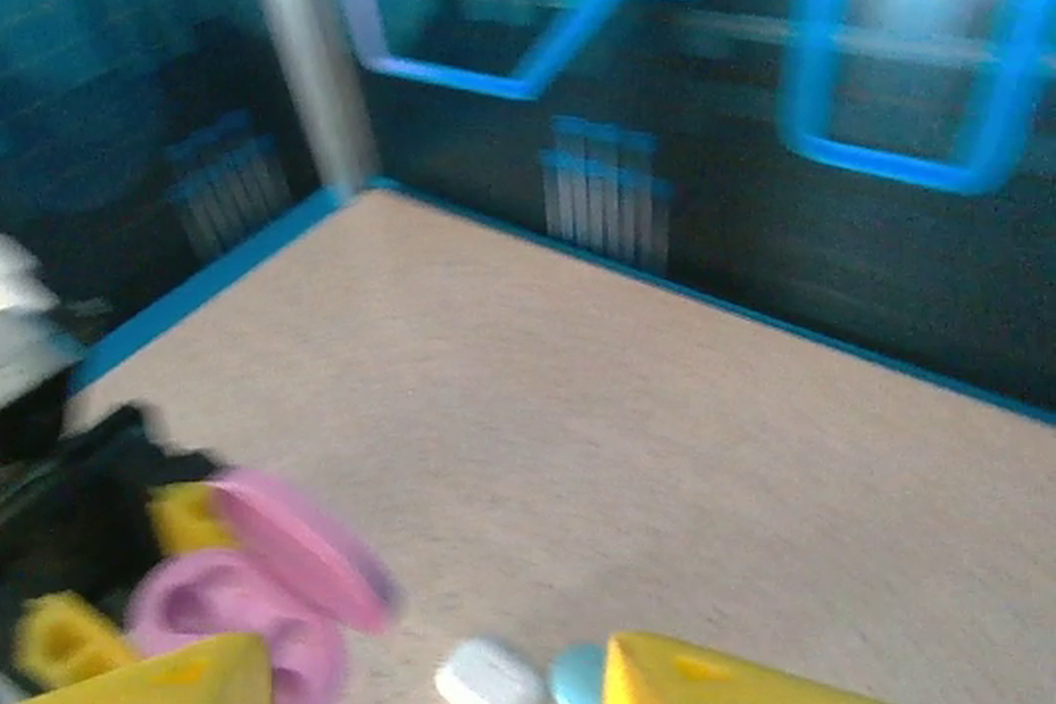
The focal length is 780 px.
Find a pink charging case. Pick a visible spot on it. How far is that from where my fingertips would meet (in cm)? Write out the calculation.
Where the fingertips would meet: at (436, 671), depth ~ 9.3 cm
Pink charging case: at (300, 578), depth ~ 20.6 cm
Ahead = object depth - fingertip depth = 20.6 - 9.3 = 11.3 cm
Right of the fingertips ~ -3.4 cm
Down from the fingertips ~ 1.7 cm
Total distance = sqrt(ahead**2 + right**2 + down**2) = sqrt(11.3**2 + (-3.4)**2 + 1.7**2) = 11.9 cm
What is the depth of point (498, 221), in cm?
86.8
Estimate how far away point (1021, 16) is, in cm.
42.9
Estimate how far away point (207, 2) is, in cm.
80.2
